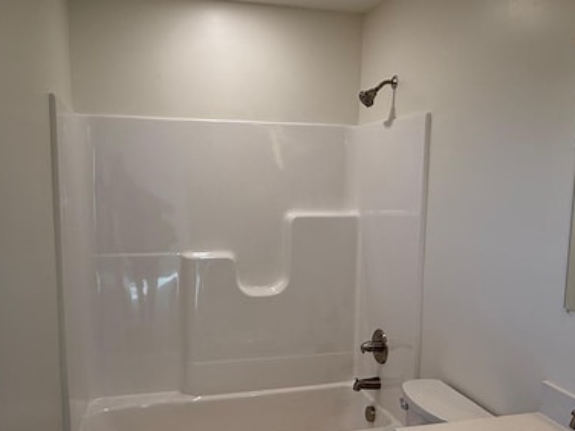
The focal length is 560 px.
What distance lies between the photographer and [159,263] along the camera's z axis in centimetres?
305

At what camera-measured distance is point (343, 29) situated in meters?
3.26

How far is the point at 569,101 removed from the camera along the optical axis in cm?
173

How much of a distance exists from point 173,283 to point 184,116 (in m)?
0.92

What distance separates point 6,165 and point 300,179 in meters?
1.94

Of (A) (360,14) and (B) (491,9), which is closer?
(B) (491,9)

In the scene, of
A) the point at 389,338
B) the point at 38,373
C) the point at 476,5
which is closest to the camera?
the point at 38,373

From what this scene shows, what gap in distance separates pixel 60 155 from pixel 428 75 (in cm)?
163

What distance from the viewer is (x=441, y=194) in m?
2.43

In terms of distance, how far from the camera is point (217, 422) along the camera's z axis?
3.04m

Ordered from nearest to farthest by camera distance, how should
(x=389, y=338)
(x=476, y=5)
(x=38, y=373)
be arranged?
(x=38, y=373) < (x=476, y=5) < (x=389, y=338)

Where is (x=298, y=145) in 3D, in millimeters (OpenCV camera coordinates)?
(67, -394, 3201)

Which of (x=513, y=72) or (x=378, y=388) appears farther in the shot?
(x=378, y=388)

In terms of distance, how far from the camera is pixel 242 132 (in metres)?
3.11

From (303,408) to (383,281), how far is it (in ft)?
2.90

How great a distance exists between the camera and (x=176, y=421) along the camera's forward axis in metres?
3.00

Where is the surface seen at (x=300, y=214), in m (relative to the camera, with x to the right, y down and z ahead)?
(0.08, 0.00, 3.21)

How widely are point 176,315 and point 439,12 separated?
203 centimetres

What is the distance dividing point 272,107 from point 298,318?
4.03 ft

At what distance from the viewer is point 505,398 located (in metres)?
1.99

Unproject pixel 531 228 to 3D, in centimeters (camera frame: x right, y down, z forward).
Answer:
(83, 5, 187)

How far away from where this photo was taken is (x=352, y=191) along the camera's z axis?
3.29 meters
